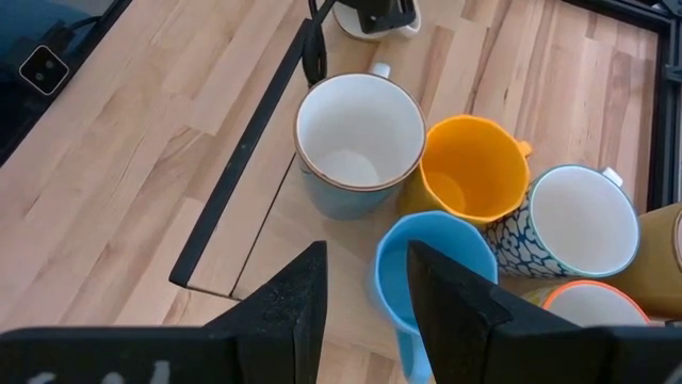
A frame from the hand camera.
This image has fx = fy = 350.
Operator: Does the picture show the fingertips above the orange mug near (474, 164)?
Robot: No
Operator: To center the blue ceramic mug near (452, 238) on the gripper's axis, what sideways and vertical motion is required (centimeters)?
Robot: Right: 7.9 centimeters; down: 7.3 centimeters
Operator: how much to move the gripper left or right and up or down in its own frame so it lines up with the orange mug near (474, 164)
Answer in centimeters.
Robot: Right: 11.6 centimeters; down: 3.2 centimeters
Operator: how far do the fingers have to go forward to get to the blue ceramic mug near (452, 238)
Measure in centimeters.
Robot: 14.6 centimeters
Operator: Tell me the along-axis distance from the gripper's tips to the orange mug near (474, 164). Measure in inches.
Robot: 8.4 inches
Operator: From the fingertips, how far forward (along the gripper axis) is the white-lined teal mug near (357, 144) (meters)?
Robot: 0.188 meters
